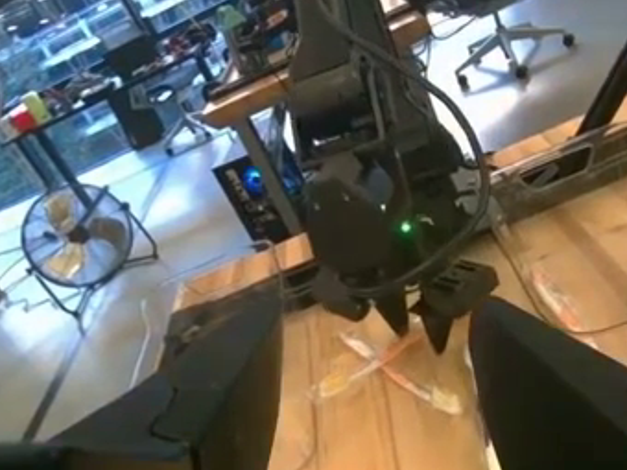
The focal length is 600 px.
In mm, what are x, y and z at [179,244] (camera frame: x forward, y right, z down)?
(3362, -742, 47)

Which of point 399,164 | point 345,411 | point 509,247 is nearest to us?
point 399,164

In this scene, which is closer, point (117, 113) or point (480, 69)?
point (480, 69)

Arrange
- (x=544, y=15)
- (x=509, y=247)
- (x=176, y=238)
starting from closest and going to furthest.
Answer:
(x=509, y=247)
(x=176, y=238)
(x=544, y=15)

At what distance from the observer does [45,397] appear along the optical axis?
103.22 inches

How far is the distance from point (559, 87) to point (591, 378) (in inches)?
122.59

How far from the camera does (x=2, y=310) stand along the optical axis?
147.82 inches

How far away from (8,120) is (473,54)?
2.886 m

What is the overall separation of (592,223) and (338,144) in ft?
1.043

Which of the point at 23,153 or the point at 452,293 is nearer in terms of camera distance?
the point at 452,293

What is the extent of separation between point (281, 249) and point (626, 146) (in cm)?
46.6

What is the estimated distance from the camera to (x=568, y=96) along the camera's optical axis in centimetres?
274.2

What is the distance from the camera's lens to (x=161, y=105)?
4.021 meters

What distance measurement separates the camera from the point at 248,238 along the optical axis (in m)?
3.046

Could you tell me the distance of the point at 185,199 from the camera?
388.4 centimetres

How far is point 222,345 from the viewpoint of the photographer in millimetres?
83

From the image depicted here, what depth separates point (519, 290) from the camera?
1.909ft

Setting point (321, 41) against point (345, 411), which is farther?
point (345, 411)

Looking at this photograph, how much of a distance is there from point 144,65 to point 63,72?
0.685 meters

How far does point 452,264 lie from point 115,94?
380.0cm

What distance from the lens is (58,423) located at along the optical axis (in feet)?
7.894

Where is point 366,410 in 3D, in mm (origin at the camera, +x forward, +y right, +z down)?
(545, 48, 157)

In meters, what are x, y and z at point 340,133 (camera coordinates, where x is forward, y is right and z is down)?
(0.469, 0.021, -0.080)
